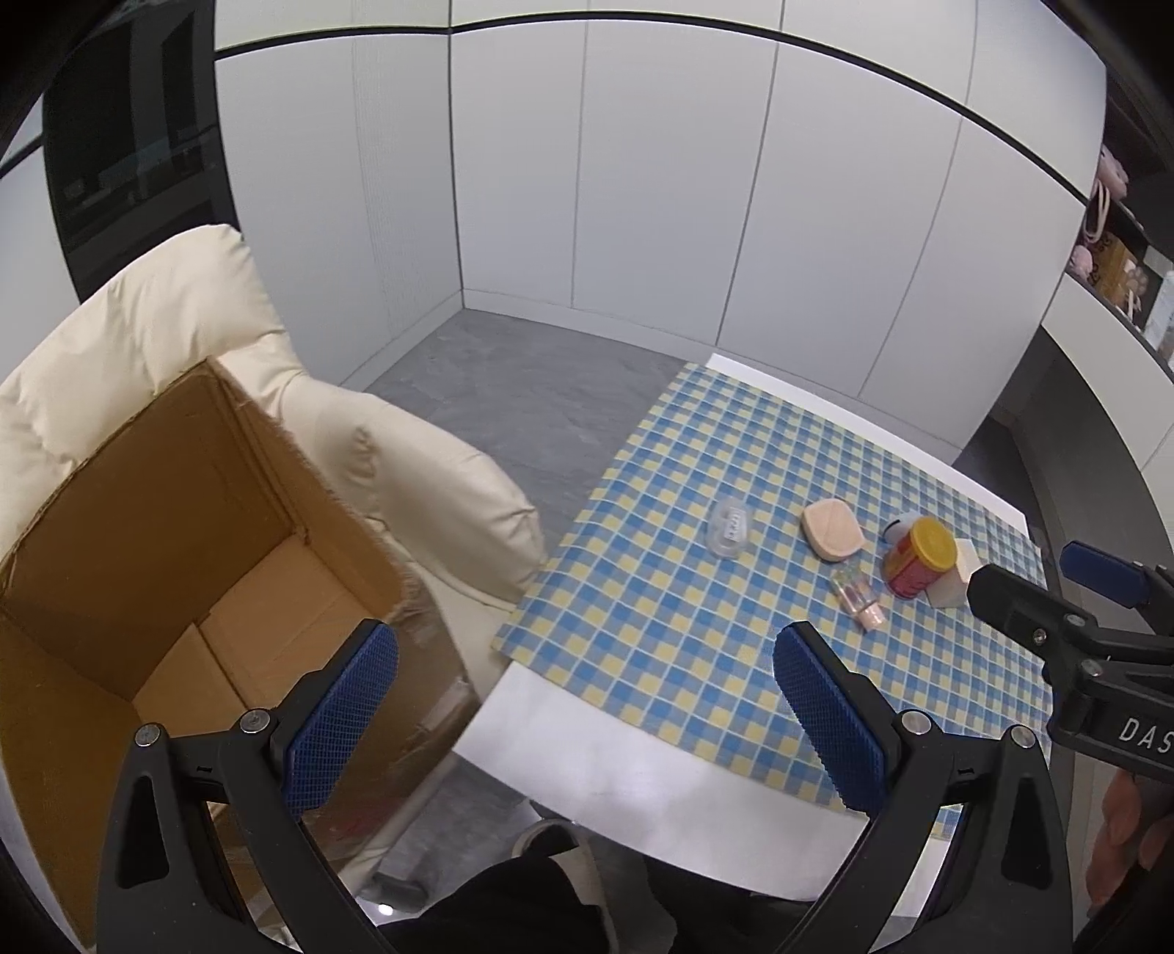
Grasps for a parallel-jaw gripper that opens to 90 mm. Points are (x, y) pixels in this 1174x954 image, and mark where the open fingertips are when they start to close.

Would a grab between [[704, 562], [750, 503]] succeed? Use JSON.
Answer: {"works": true}

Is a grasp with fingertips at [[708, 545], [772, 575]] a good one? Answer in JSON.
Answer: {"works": false, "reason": "finger_hits_object"}

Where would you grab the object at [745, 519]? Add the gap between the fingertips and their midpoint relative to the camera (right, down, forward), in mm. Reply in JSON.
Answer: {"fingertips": [[698, 514], [759, 547]], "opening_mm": 61, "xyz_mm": [126, 30, 377]}

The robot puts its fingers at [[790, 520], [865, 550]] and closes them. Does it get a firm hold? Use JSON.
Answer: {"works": true}

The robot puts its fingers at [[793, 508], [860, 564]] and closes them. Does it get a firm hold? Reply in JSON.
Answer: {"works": true}

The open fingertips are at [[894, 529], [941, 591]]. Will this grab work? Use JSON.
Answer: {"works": true}

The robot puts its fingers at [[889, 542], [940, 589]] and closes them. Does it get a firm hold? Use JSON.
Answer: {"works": true}

